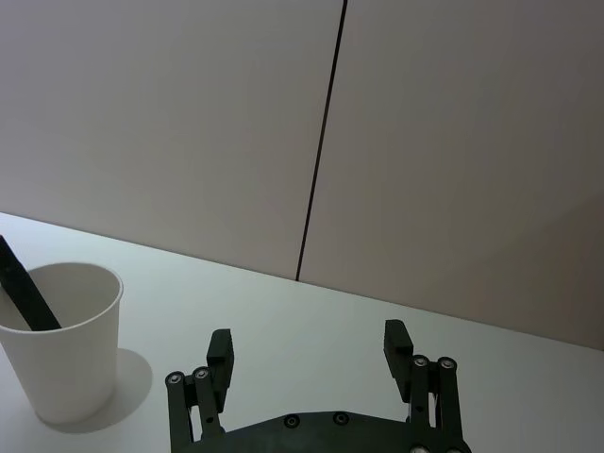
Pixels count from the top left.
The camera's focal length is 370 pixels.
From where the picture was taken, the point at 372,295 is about 20.4 inches away.
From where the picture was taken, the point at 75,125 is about 19.4 inches away.
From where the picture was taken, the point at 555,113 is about 14.5 inches away.
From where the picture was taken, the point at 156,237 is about 21.6 inches away.
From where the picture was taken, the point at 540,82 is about 14.2 inches away.
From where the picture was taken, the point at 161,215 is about 20.9 inches away.
